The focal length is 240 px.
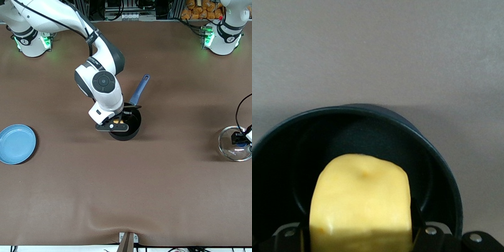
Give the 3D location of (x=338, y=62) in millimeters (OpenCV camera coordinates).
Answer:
(-40, -64, 242)

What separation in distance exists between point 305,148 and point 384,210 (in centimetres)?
16.1

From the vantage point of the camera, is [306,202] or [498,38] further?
[306,202]

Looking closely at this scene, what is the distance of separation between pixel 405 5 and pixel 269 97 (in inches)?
6.57

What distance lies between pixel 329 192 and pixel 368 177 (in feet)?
0.067

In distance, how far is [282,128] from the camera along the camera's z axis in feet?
0.561

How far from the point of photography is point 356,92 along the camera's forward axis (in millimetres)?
245

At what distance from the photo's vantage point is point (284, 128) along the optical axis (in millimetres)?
173

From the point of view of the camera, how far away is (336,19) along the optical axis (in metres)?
0.236

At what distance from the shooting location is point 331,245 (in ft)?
0.364

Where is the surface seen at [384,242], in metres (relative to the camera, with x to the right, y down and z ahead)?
(0.003, 0.054, 0.112)

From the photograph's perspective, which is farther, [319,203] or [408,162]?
[408,162]

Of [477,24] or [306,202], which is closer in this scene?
[477,24]

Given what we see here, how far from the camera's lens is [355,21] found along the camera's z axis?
235 millimetres

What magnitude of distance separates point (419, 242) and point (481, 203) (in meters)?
0.180

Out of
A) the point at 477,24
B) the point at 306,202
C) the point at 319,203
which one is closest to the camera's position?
the point at 319,203

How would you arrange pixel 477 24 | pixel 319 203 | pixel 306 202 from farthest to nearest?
pixel 306 202
pixel 477 24
pixel 319 203

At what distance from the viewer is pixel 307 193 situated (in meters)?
0.264

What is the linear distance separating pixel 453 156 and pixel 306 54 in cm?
18.2

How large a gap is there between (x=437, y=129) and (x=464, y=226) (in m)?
0.112

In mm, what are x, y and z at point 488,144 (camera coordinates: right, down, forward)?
(113, 19, 245)

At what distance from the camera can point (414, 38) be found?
23.3 centimetres

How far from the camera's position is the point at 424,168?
252 millimetres
